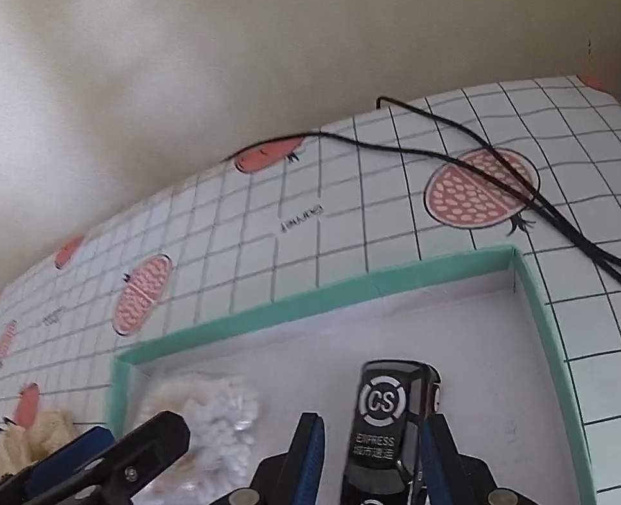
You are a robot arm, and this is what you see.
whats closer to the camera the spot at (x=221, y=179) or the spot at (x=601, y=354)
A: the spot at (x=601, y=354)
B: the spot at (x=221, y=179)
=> A
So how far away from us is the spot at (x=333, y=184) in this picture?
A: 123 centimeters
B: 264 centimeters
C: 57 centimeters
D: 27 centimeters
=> D
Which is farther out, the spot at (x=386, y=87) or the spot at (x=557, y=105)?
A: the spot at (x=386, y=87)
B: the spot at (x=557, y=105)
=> A
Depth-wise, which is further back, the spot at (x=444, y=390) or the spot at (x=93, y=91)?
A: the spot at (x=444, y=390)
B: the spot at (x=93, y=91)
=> B
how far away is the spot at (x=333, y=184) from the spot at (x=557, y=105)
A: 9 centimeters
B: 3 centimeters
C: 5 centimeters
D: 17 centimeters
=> D
